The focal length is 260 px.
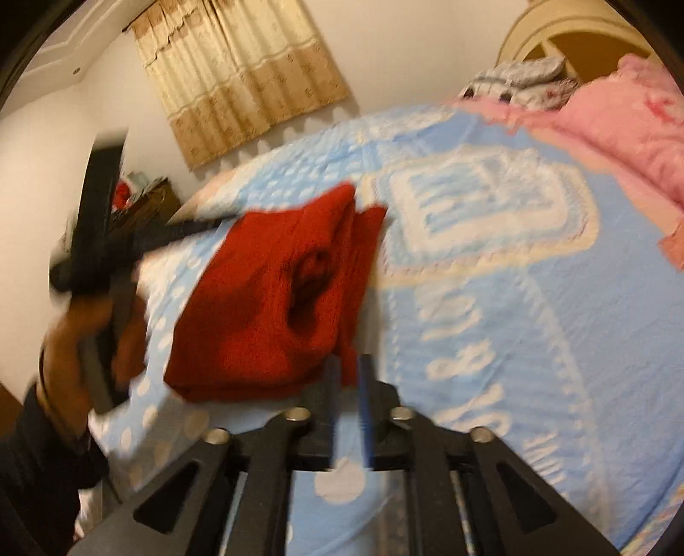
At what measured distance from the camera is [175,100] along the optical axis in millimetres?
1403

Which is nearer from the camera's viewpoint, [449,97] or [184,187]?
[449,97]

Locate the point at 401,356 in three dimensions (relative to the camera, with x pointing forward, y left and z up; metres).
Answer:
(0.169, -0.038, -0.041)

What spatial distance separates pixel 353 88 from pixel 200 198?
4.724 feet

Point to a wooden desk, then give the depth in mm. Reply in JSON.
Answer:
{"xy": [160, 199], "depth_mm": 1831}

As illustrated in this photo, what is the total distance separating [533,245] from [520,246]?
1.3 cm

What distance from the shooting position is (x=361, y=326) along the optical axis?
19.8 cm

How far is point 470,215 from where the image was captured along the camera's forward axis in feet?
0.802

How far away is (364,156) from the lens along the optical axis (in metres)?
0.493

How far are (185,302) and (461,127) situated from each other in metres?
0.672

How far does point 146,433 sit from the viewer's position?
0.600 feet

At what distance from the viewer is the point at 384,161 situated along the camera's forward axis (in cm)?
43.8

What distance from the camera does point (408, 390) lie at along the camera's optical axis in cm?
14.9

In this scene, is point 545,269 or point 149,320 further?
point 149,320

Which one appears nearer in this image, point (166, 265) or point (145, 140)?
point (166, 265)

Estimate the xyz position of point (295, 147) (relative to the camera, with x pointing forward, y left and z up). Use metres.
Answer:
(0.957, 0.200, 0.612)

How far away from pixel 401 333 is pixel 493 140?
443mm

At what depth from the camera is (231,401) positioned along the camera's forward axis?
185 millimetres
